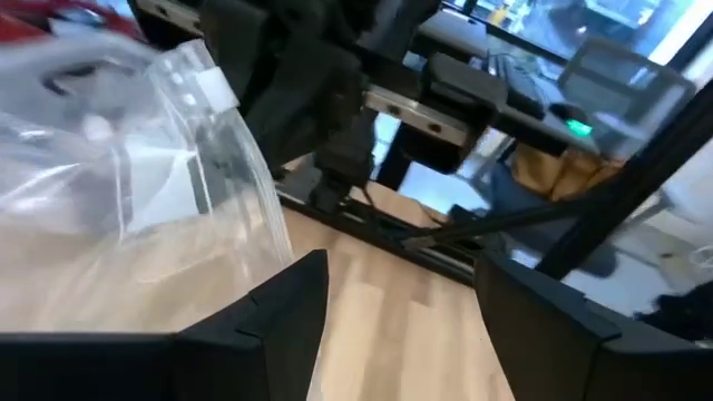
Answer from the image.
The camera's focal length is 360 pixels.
<question>I want the depth gap: how far behind the point at (596, 380) is the point at (541, 165)?</question>
<answer>It's 133.1 centimeters farther away.</answer>
<question>depth from camera for the point at (269, 58)</question>
<answer>Estimated at 16.3 centimeters.</answer>
<question>is the point at (370, 265) more distant from the lens than the point at (270, 113)</question>
<answer>yes</answer>
<question>In this picture, how far from the camera is the point at (451, 119)?</question>
<answer>I'd say 17.1 centimeters.</answer>
<question>What's the spatial distance between the point at (541, 165) and the point at (370, 265)?</question>
<answer>Straight line: 107.0 centimeters.</answer>
<question>What's the z-distance of the point at (321, 375) from the camera?</question>
<answer>The depth is 42.9 centimeters.</answer>
